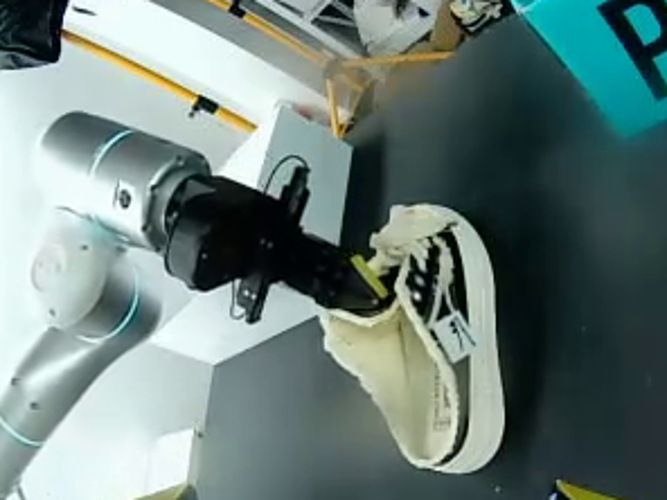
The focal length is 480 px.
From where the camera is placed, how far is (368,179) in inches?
26.46

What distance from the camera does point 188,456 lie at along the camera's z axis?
115.9cm

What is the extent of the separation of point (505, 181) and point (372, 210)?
0.22 meters

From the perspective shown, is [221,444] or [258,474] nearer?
[258,474]

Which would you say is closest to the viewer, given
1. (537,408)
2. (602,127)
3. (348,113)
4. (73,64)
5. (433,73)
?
(537,408)

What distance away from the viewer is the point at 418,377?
37.0cm

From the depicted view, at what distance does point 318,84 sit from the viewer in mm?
2484

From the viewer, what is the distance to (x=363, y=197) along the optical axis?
659 millimetres

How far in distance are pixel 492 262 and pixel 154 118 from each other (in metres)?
2.03

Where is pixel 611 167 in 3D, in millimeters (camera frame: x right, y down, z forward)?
(226, -77, 342)

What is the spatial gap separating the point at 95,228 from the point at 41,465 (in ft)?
4.26

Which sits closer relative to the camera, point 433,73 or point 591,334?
point 591,334

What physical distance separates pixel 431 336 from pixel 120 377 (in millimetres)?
1497

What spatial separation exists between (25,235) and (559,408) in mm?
1793

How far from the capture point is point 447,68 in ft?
2.08

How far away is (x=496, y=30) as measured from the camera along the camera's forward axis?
571 millimetres

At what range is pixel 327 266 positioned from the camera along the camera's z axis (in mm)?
362

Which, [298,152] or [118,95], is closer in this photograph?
[298,152]

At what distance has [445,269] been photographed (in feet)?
1.26

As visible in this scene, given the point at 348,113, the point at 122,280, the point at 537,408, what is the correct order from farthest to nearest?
1. the point at 348,113
2. the point at 122,280
3. the point at 537,408

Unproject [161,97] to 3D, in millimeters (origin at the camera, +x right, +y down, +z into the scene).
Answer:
(-838, -760, 2131)

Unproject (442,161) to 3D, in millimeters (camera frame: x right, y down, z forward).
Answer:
(126, -108, 546)

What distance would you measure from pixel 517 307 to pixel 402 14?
2511 millimetres
